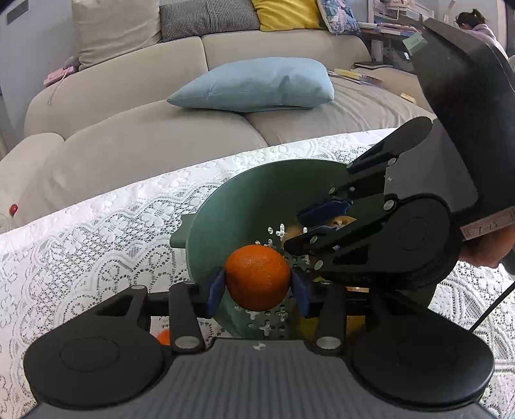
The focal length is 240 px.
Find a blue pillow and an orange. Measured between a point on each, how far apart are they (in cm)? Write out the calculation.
Blue pillow: pixel (269, 83), depth ≈ 54.9 cm
Orange: pixel (256, 271), depth ≈ 13.8 cm
Difference in the image plane ≈ 37.0 cm
Depth difference = 54.9 − 13.8 = 41.1 cm
Total distance = √(difference in the image plane² + depth difference²) = √(37.0² + 41.1²) = 55.3 cm
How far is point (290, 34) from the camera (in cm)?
96.8
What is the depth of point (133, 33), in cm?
76.6
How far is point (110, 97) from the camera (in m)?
0.83
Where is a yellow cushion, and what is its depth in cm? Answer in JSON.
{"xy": [277, 15], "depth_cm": 90.0}
